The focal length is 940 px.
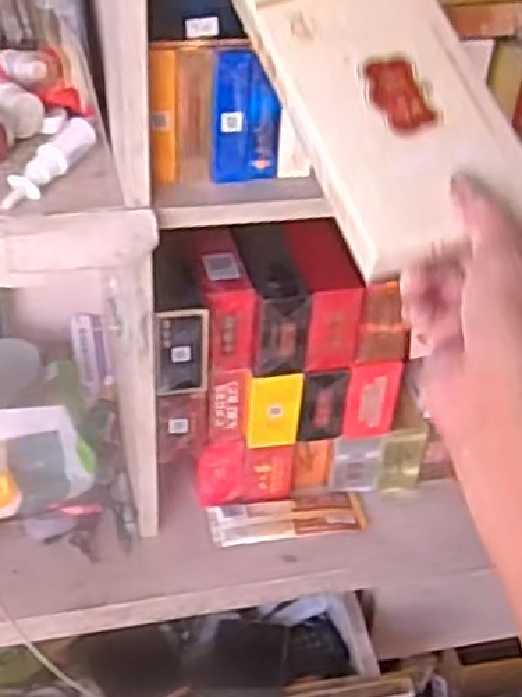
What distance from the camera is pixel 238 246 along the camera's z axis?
2.841 ft

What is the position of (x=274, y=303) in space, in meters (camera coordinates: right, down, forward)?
(0.012, -0.037, 0.803)

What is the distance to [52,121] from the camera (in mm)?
787

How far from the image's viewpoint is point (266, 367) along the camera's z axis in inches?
33.62

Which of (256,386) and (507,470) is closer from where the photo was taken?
(507,470)

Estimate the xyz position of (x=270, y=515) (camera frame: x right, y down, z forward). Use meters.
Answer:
(0.010, 0.171, 0.947)

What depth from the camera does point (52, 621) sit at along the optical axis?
84.2 centimetres

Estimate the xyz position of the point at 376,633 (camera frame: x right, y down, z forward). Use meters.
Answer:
(0.123, 0.304, 0.982)

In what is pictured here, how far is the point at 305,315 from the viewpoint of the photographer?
820 millimetres

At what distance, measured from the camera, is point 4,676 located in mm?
902

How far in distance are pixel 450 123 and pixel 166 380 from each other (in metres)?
0.378

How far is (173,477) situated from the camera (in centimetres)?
92.1

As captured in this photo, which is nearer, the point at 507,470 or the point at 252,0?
the point at 507,470

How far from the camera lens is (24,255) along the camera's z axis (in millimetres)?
663

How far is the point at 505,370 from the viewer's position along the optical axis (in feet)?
1.484

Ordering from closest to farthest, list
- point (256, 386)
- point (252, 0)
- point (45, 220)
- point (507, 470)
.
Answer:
point (507, 470)
point (252, 0)
point (45, 220)
point (256, 386)

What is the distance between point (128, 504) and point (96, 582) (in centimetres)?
9.4

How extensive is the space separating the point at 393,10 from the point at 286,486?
1.733 ft

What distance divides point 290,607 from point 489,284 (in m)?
0.619

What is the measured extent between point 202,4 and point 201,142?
0.331ft

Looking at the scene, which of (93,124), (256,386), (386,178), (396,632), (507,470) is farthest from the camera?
(396,632)

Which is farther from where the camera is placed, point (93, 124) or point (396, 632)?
point (396, 632)
